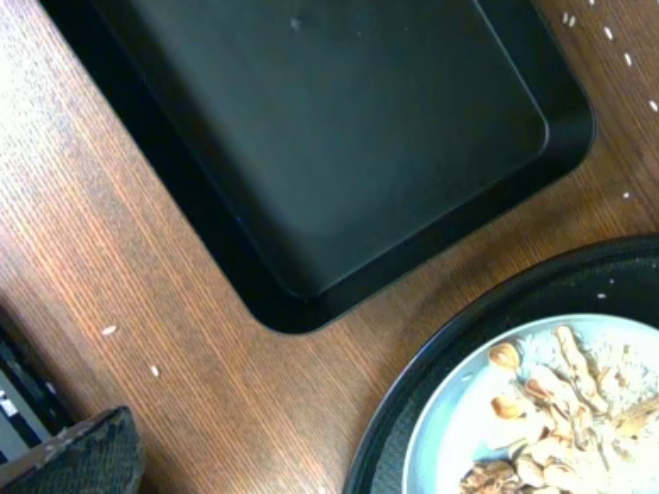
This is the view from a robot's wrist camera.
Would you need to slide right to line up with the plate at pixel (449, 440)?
Yes.
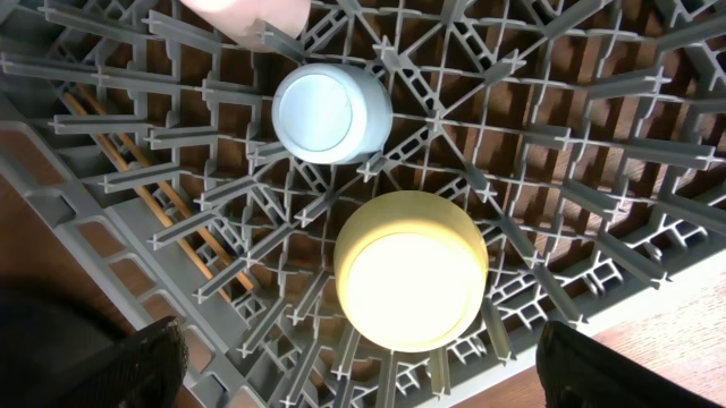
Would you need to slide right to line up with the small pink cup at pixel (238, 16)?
No.
